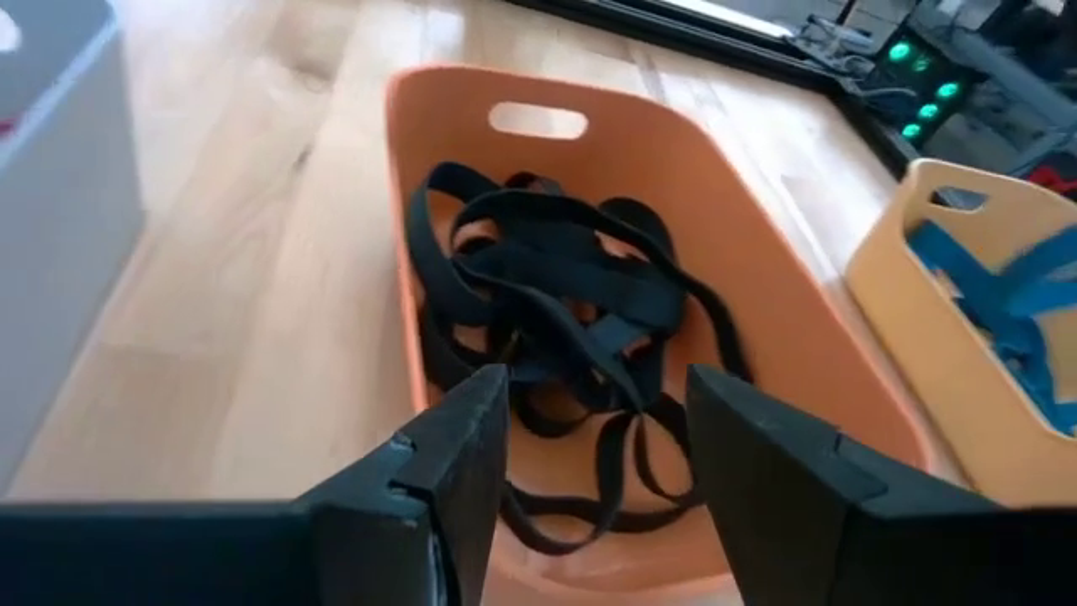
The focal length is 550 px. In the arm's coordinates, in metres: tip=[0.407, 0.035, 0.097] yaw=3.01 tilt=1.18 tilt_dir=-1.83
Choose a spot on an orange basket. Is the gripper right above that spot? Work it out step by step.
Orange basket: at (641, 157)
Going straight down, the gripper lands at: (483, 571)
Gap right in the picture ≈ 0.052 m
Gap up in the picture ≈ 0.174 m
Picture right, in the arm's axes = (cos(yaw), sin(yaw)) = (cos(3.01), sin(3.01)) = (-0.991, 0.131)
Picture up, in the arm's axes = (-sin(yaw), cos(yaw)) = (-0.131, -0.991)
Move = gap right · picture right + gap up · picture up = 0.052 · (-0.991, 0.131) + 0.174 · (-0.131, -0.991) = (-0.074, -0.166) m
New position = tip + move = (0.407, 0.035) + (-0.074, -0.166) = (0.333, -0.131) m
Distance to move = √((-0.074)² + (-0.166)²) = 0.182 m
Lined up (within 0.02 m)? 0.182 ≥ 0.02, so no
